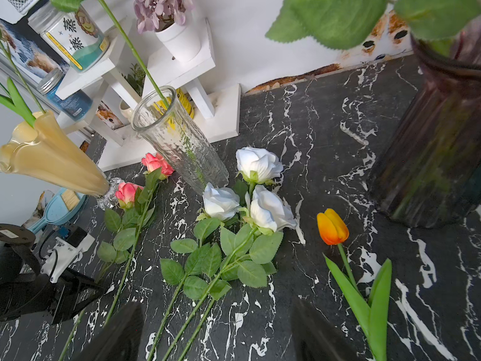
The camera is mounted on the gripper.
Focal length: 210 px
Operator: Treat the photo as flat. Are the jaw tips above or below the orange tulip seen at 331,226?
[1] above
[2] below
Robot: 2
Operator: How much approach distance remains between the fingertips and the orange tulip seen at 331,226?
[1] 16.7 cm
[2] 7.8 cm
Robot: 1
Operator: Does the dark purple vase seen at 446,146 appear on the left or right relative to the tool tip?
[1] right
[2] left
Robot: 1
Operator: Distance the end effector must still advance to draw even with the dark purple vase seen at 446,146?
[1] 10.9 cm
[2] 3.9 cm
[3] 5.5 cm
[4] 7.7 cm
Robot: 1
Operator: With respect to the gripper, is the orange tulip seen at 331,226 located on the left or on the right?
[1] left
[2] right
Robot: 2
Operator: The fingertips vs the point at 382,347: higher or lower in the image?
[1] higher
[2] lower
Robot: 1
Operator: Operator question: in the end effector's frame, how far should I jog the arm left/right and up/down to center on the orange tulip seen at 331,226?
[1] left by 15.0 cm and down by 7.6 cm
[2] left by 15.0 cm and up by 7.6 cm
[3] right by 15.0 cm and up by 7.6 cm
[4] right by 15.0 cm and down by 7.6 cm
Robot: 4
